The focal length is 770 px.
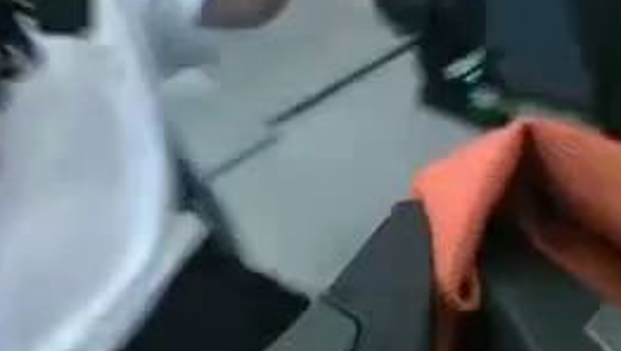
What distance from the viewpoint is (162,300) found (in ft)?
2.277

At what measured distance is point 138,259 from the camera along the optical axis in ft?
2.242

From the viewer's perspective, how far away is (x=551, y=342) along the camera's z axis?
0.065 metres

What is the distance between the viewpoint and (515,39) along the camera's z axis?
72.5 centimetres

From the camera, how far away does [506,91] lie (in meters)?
0.769

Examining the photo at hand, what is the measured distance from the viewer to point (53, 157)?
2.057ft

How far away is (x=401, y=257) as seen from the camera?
0.278ft

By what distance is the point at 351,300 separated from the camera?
0.244 ft

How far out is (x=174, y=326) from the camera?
67.3 cm

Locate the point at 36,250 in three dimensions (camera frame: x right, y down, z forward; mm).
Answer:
(-216, 58, 632)

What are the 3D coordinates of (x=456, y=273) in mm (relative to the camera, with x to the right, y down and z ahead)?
(16, 10, 83)

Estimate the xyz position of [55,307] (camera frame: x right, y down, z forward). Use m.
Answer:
(-0.206, 0.105, 0.649)
